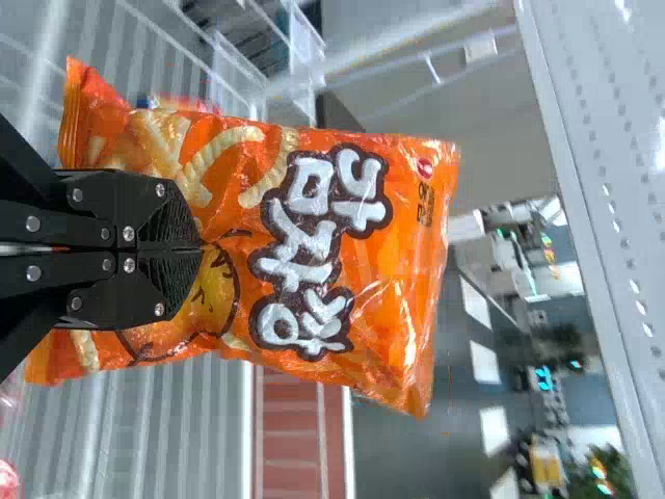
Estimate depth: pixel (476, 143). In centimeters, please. Estimated at 164.8 centimeters.
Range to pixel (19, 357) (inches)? Close to 3.9 inches.
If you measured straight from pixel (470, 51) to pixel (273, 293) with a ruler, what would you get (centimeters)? My estimate is 174.0 centimeters.
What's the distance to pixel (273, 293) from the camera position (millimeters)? Pixel (273, 293) sits about 179 millimeters away.
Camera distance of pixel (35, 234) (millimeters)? Depth: 99 millimeters.
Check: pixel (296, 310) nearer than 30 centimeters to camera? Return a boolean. True
